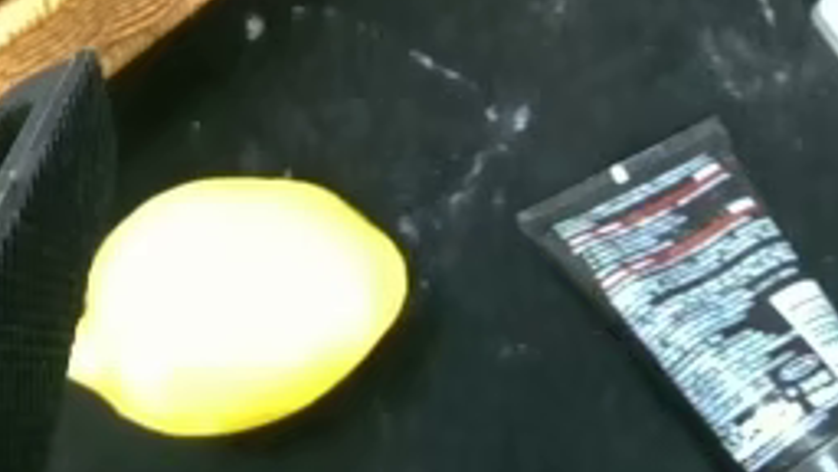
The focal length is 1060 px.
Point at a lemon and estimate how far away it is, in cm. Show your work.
Pixel: (250, 276)
Opposite edges: (141, 426), (319, 187)
Size in the image = √((319 - 141)² + (426 - 187)²) = 298 px
Real size ≈ 7.4 cm
Distance from the camera = focal length × real size / size in the image = 1060 × 7.4 / 298 = 26.3 cm
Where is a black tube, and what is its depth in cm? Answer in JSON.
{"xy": [656, 231], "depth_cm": 32.3}
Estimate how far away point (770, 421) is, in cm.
28.2
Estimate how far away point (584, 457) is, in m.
0.310
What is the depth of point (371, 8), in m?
0.351
